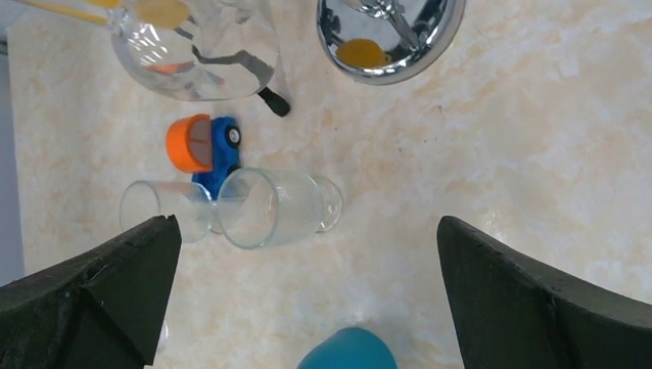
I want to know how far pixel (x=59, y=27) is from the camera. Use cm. The camera is 74.3 centimetres from pixel (x=59, y=27).
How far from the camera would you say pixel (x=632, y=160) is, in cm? Depth: 32.1 centimetres.
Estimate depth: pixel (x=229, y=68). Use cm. Estimated at 24.5 centimetres.
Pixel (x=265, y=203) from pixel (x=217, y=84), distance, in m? About 0.131 metres apart.
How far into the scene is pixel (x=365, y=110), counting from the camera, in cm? Maybe 43.4 centimetres.
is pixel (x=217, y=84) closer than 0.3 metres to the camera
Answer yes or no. Yes
